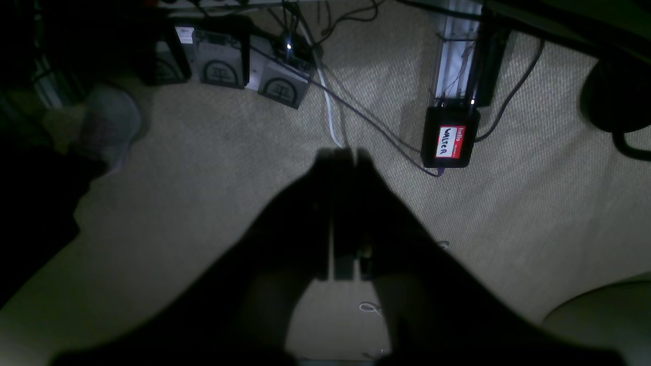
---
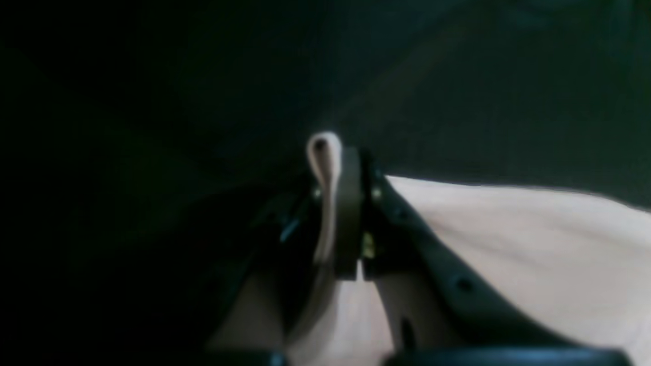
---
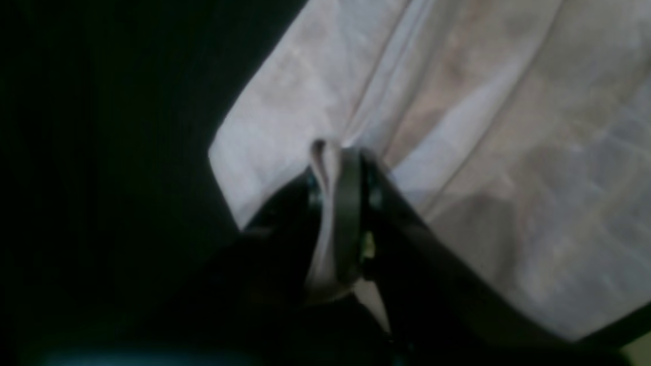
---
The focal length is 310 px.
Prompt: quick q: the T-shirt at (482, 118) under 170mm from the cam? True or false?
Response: true

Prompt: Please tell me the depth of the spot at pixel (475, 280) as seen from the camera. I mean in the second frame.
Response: 61mm

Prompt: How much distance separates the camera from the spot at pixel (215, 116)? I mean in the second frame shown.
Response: 161mm

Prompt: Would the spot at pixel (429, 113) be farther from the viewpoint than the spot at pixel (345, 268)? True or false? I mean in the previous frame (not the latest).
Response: true

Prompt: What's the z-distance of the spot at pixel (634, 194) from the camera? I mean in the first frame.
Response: 476mm

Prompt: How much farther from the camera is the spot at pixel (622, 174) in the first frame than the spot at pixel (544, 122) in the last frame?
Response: 354mm

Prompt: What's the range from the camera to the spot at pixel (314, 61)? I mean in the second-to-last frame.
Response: 183mm

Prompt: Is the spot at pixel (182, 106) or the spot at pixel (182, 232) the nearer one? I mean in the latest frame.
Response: the spot at pixel (182, 106)

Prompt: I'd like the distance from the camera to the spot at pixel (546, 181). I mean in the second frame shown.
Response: 231mm

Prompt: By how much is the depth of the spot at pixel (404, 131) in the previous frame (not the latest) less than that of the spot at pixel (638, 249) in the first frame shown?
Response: 340mm

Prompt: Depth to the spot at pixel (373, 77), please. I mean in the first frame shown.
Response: 421mm

